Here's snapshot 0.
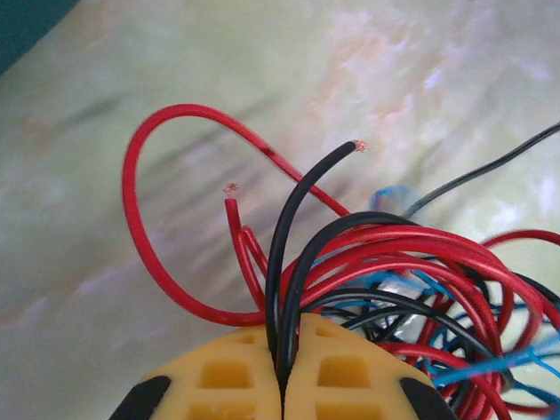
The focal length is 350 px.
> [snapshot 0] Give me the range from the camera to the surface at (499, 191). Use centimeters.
17.9
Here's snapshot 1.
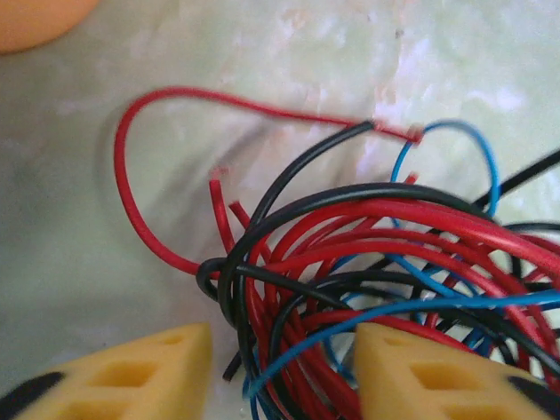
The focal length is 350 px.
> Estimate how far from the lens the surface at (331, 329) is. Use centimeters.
9.3
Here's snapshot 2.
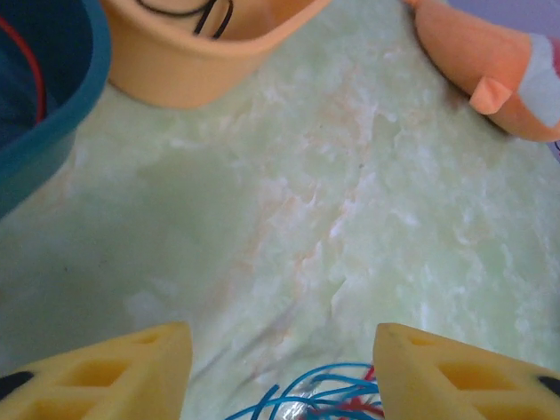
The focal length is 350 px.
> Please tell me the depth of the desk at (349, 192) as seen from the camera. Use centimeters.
24.5
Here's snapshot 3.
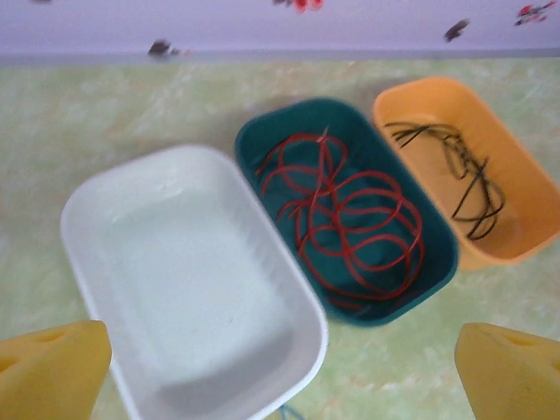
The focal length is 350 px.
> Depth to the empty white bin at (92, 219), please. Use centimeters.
32.5
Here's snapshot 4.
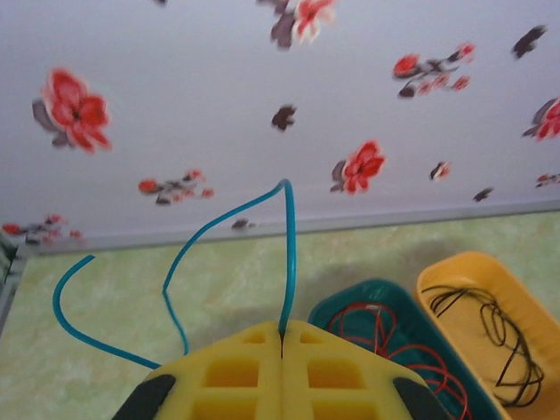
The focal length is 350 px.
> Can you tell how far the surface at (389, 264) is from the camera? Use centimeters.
60.4
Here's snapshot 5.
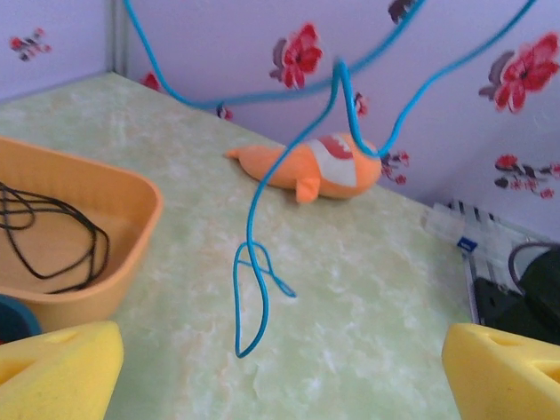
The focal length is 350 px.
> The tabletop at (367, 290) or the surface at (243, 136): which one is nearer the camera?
tabletop at (367, 290)
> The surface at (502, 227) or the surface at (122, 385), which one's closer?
surface at (122, 385)
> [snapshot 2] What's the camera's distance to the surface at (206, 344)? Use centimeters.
16.3
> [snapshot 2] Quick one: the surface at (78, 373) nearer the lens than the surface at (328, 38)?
Yep.
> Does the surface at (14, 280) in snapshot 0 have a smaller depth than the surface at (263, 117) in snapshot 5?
Yep.
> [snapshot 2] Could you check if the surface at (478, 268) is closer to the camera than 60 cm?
Yep.
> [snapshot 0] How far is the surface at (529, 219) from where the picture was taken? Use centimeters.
18.2
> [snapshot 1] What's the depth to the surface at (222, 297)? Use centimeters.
8.8
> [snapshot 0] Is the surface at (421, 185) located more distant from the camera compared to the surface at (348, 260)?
Yep.
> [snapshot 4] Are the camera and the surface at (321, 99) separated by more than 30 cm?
Yep.
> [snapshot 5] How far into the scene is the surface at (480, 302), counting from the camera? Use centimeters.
43.9
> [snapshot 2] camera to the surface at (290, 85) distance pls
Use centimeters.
25.1
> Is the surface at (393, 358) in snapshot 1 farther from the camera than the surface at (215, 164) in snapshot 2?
Nope.
